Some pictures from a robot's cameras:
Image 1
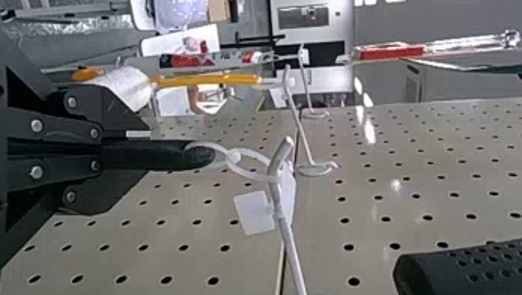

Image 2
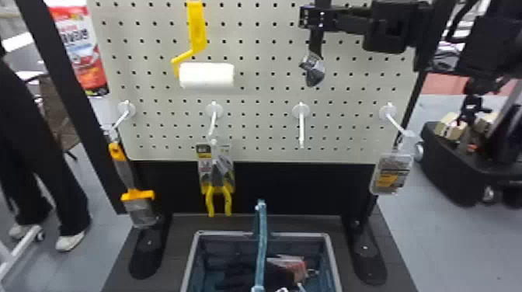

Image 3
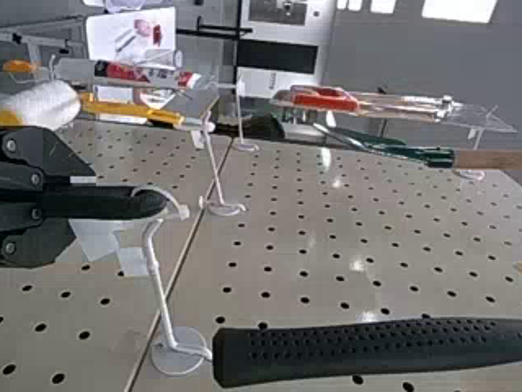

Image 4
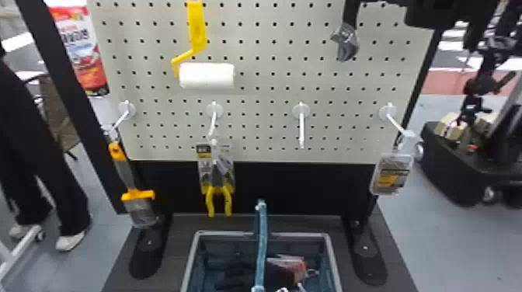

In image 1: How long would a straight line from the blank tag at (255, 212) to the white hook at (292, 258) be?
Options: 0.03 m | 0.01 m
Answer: 0.03 m
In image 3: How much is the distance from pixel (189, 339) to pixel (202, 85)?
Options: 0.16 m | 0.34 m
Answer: 0.34 m
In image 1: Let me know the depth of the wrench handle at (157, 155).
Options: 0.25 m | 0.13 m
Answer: 0.13 m
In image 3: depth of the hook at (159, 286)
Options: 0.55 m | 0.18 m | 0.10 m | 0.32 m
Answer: 0.18 m
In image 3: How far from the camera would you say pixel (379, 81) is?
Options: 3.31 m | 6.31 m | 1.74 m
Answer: 3.31 m
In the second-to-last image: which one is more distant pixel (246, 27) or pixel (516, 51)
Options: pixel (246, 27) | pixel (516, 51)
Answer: pixel (246, 27)
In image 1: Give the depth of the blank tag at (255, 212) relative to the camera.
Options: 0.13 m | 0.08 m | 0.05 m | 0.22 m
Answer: 0.13 m
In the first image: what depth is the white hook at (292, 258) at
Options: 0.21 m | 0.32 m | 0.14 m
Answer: 0.14 m
